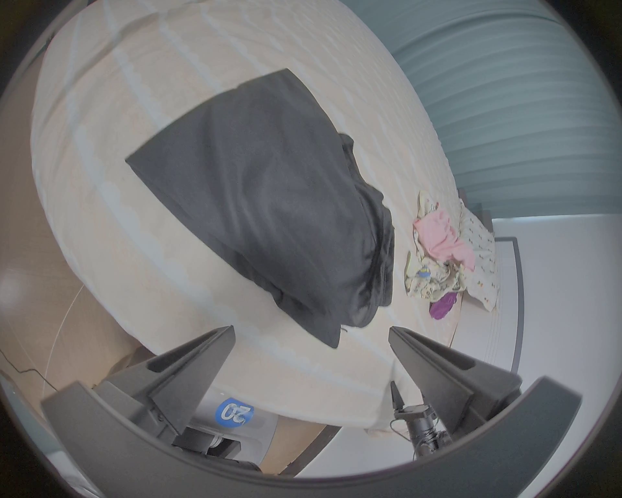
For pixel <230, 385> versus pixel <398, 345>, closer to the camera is pixel <398, 345>.
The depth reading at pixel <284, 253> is 16 cm.
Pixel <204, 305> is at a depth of 13 cm.
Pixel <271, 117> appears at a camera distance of 15 cm.
